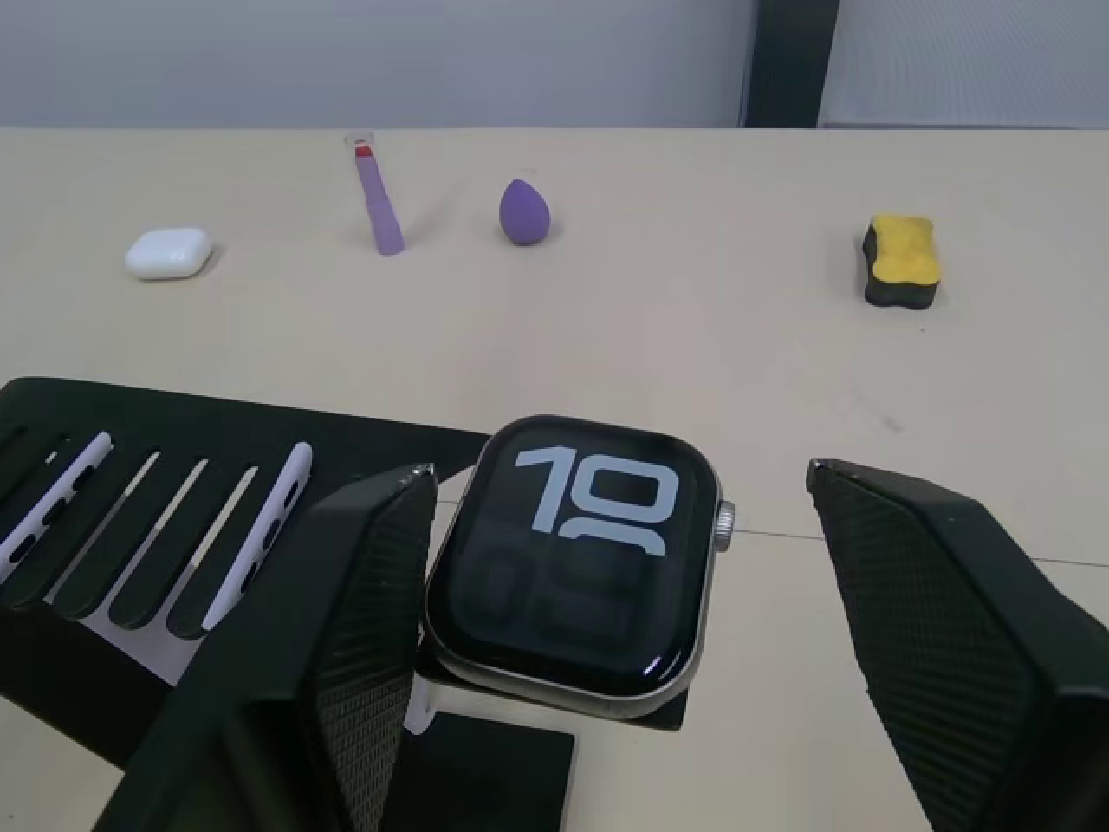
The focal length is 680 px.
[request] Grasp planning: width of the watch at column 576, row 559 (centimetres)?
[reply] 3.7 centimetres
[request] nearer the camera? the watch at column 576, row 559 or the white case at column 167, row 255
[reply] The watch
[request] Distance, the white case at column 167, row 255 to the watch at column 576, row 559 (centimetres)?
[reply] 50.0 centimetres
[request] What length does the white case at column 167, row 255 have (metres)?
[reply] 0.062 metres
